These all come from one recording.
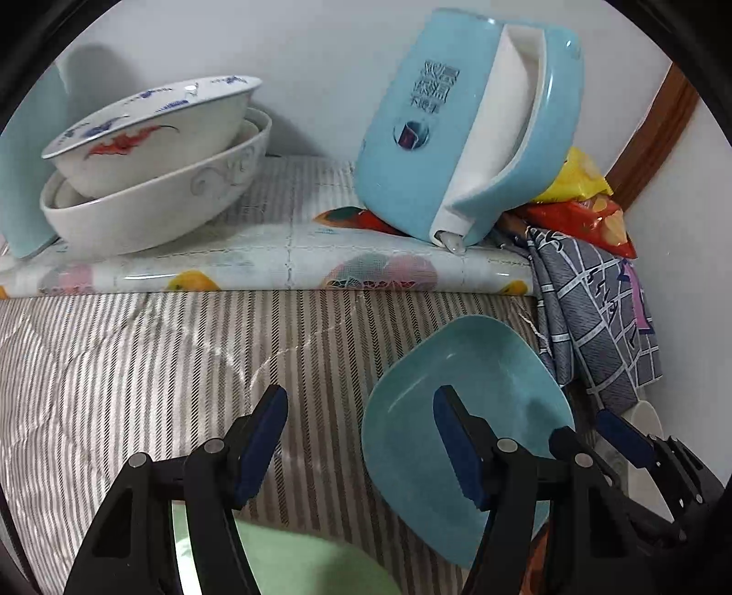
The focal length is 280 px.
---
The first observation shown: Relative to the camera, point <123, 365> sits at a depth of thirteen centimetres.
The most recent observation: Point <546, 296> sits twenty centimetres from the camera.
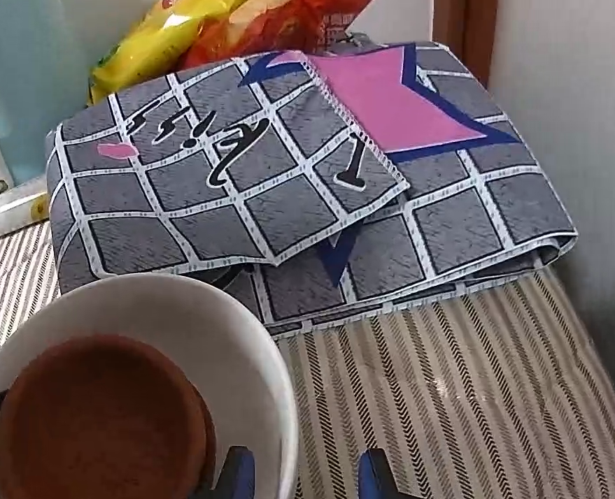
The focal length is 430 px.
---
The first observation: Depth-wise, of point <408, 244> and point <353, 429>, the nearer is point <353, 429>.
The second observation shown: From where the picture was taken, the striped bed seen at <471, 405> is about sixteen centimetres away.
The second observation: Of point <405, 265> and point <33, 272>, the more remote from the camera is point <33, 272>.
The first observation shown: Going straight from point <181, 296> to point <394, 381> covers fifteen centimetres.
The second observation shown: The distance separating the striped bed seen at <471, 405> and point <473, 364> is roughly two centimetres.
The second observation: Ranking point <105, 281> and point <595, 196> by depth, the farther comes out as point <595, 196>.
